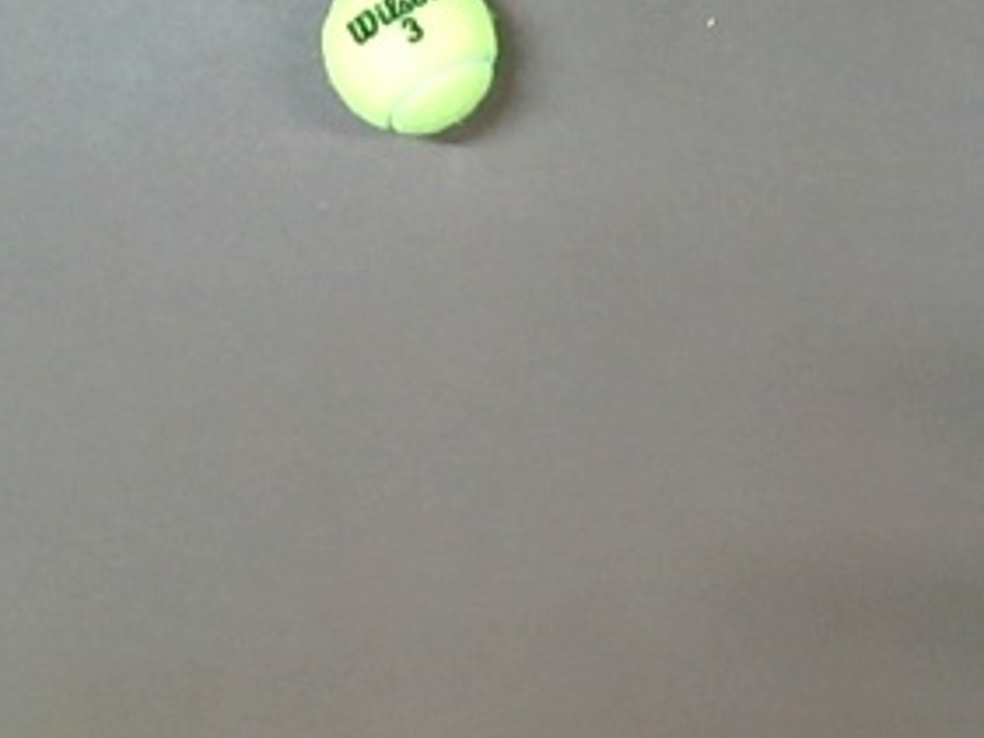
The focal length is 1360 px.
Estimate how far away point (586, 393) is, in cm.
60.8
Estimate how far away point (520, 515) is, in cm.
62.3
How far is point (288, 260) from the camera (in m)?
0.601
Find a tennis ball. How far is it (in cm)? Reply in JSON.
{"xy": [411, 40], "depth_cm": 51.9}
